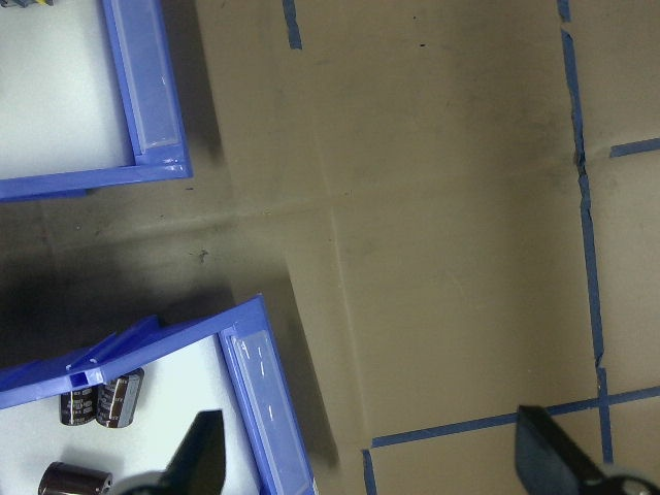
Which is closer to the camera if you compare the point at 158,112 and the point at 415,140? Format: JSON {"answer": "point at 158,112"}
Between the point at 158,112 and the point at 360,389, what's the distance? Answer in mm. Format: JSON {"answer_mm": 301}
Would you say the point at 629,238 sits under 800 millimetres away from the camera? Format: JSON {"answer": true}
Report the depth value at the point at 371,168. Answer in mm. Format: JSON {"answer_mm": 428}
